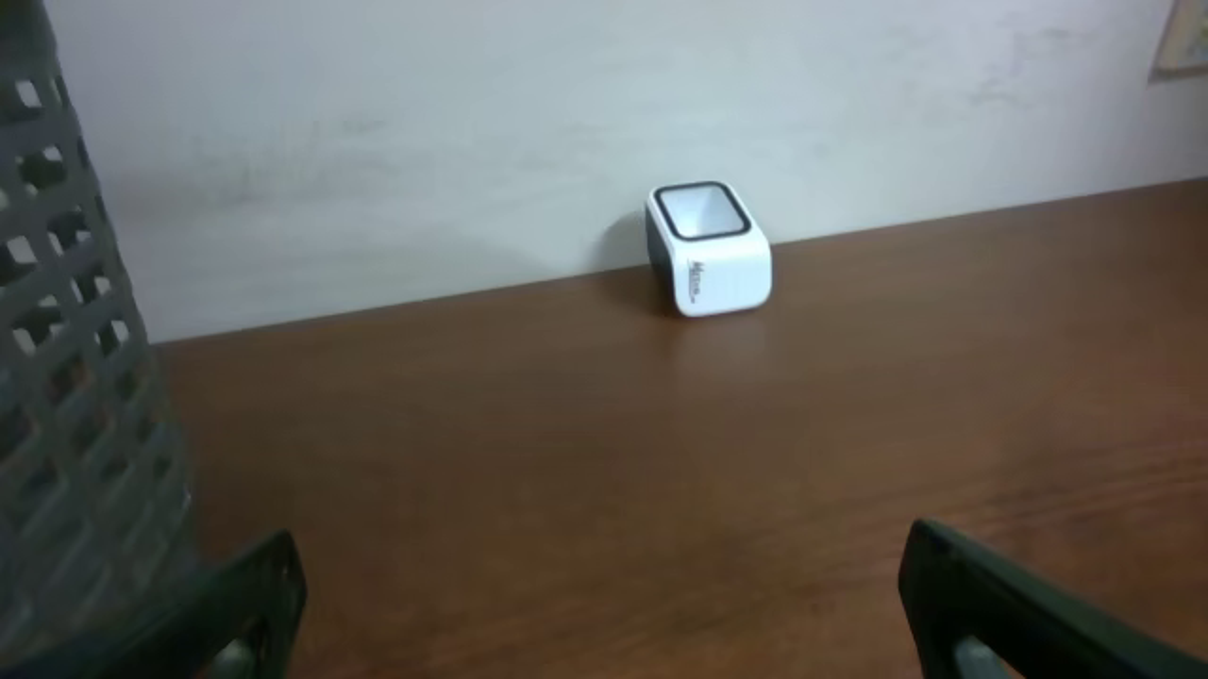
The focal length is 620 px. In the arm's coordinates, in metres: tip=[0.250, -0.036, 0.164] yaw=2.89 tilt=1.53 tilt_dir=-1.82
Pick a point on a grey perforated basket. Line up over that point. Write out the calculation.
Grey perforated basket: pixel (95, 464)
Going straight down, the gripper lands: below the picture
Offset right in the picture ≈ -0.205 m
Offset up in the picture ≈ 0.117 m
Picture right, in the arm's axes = (cos(yaw), sin(yaw)) = (cos(2.89), sin(2.89)) = (-0.969, 0.249)
Picture up, in the arm's axes = (-sin(yaw), cos(yaw)) = (-0.249, -0.969)
Move = offset right × picture right + offset up × picture up = -0.205 × (-0.969, 0.249) + 0.117 × (-0.249, -0.969) = (0.170, -0.164) m
Goal = tip + move = (0.250, -0.036) + (0.170, -0.164) = (0.420, -0.200) m
Distance to move = √(0.170² + (-0.164)²) = 0.236 m
Lined up already (within 0.02 m)? 0.236 ≥ 0.02, so no
